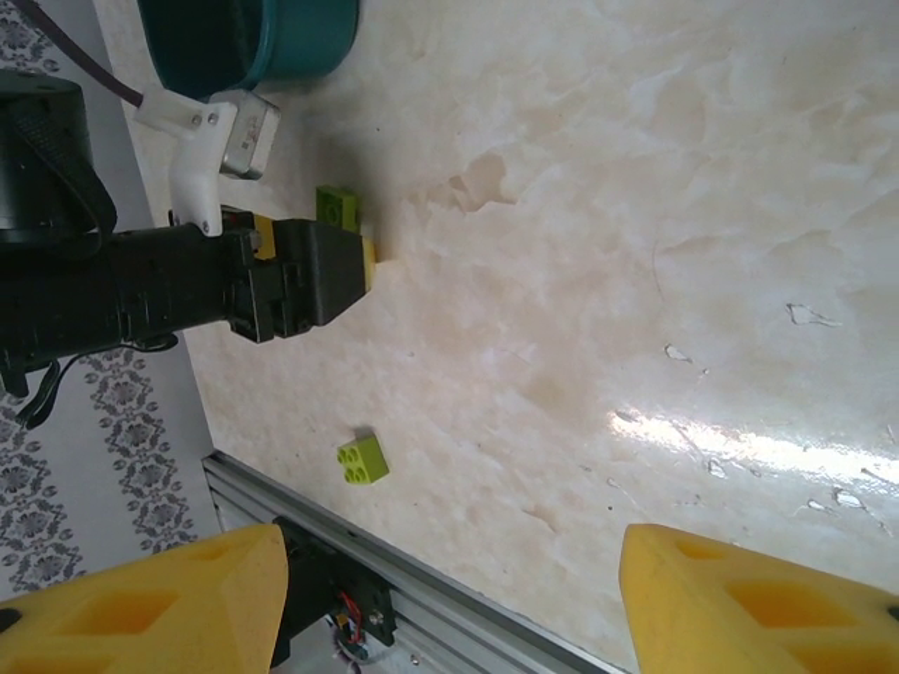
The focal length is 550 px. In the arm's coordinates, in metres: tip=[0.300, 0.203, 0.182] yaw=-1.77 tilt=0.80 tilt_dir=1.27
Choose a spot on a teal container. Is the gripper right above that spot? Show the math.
Teal container: at (211, 45)
Spot straight below the gripper: (778, 319)
Gap right in the picture: about -0.373 m
Gap up in the picture: about 0.121 m
Picture right, in the arm's axes = (cos(yaw), sin(yaw)) = (cos(-1.77), sin(-1.77)) = (-0.198, -0.980)
Picture up, in the arm's axes = (-sin(yaw), cos(yaw)) = (0.980, -0.198)
Move = gap right * picture right + gap up * picture up = -0.373 * (-0.198, -0.980) + 0.121 * (0.980, -0.198) = (0.192, 0.342) m
Target = tip + move = (0.300, 0.203) + (0.192, 0.342) = (0.492, 0.545) m
Distance to move = sqrt(0.192^2 + 0.342^2) = 0.392 m
Lined up (within 0.02 m)? 0.392 >= 0.02, so no
